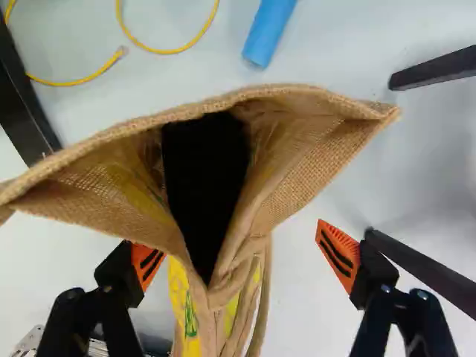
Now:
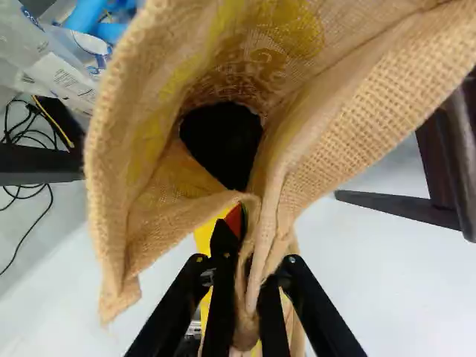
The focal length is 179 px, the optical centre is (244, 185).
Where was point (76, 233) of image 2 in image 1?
out of view
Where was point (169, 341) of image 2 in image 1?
on the gripper
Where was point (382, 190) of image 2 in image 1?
[420, 245]
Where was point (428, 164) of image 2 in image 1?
out of view
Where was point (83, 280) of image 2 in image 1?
out of view
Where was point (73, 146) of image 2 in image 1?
out of view
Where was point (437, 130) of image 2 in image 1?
out of view
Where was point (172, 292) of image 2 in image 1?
on the gripper
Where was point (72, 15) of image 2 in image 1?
out of view
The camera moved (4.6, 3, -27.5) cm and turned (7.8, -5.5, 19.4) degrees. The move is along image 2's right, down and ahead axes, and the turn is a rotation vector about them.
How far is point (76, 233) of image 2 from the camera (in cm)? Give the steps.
In image 1: out of view, so can't triangulate
Depth ≈ 67.0 cm
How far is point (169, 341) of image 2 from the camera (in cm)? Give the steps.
In image 1: it moves with the camera, so can't triangulate
Depth ≈ 8.7 cm
